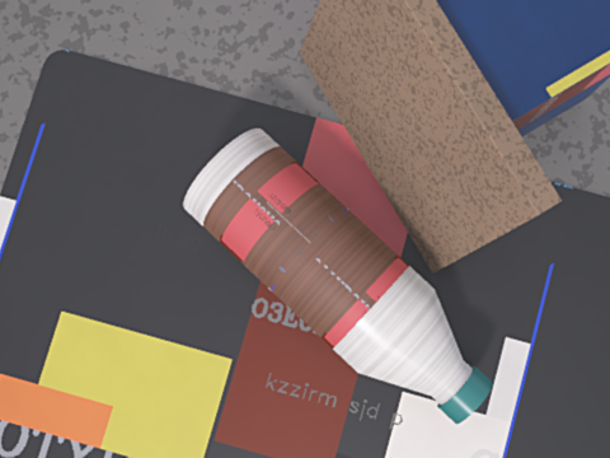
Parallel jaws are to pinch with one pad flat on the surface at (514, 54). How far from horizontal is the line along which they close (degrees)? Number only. 90
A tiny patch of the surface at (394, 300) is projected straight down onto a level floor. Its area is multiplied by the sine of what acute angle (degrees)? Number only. 70
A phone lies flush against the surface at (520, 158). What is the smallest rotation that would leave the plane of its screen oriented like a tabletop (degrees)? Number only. 20
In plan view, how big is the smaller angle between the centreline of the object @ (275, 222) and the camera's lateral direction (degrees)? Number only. 43
